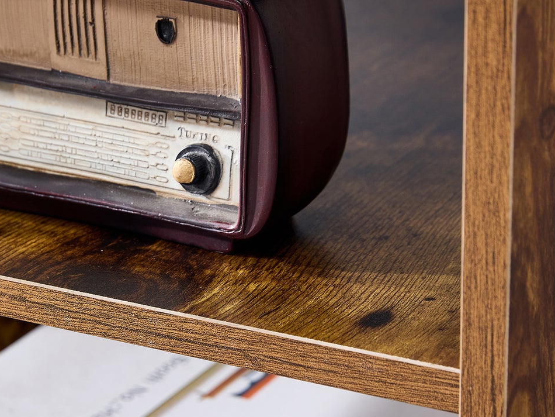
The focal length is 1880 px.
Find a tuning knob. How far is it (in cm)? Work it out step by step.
Pixel: (197, 169)
Opposite edges: (188, 146), (207, 193)
Size in the image = √((207 - 188)² + (193 - 146)²) = 51 px
True size ≈ 2.2 cm
Depth = focal length × true size / size in the image = 1880 × 2.2 / 51 = 81.1 cm
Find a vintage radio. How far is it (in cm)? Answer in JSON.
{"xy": [114, 68], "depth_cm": 84.4}
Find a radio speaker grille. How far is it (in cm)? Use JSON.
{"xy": [76, 23], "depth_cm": 84.4}
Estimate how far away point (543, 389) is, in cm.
73.0
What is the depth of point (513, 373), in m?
0.714
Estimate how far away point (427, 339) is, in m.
0.754
